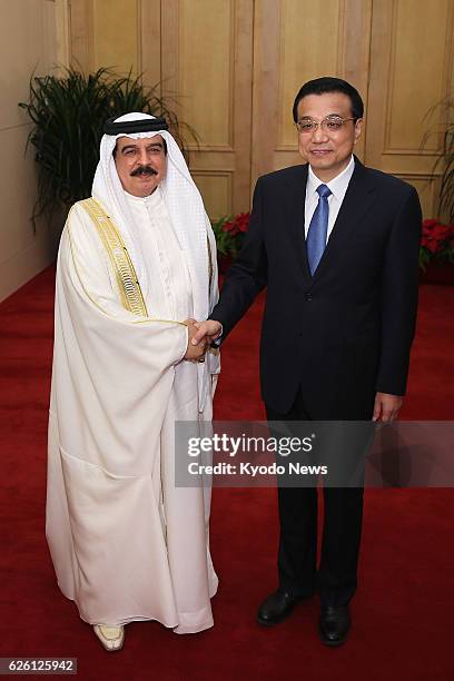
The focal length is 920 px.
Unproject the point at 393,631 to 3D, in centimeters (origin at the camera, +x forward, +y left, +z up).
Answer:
(276, -50, -87)

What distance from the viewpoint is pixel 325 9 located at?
7254 millimetres

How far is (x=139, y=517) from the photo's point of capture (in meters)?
2.60

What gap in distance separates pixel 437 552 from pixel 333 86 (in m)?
1.70

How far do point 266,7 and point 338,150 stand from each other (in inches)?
212

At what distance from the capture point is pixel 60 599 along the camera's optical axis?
291 centimetres

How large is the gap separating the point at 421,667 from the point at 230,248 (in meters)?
4.91

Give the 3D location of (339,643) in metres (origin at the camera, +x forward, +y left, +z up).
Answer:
(2.68, -0.33, -0.88)

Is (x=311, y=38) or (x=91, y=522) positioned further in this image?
(x=311, y=38)

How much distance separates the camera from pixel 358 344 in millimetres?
2484

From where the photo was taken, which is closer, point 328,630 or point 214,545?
point 328,630

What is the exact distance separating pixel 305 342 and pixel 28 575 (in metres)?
1.27

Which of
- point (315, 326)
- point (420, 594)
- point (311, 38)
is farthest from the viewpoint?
point (311, 38)

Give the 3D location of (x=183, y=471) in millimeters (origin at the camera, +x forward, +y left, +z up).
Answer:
(2619, 124, -370)

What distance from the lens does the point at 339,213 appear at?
2.42m

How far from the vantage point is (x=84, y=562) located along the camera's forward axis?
2.68 metres

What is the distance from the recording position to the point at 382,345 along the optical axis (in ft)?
8.11

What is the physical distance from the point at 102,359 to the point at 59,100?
187 inches

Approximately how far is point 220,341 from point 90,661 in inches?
38.3

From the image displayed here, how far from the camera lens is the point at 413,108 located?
7.35 meters

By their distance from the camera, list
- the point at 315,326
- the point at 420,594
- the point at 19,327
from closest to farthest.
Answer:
the point at 315,326, the point at 420,594, the point at 19,327

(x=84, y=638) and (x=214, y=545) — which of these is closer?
(x=84, y=638)

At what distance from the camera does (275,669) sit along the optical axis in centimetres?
257
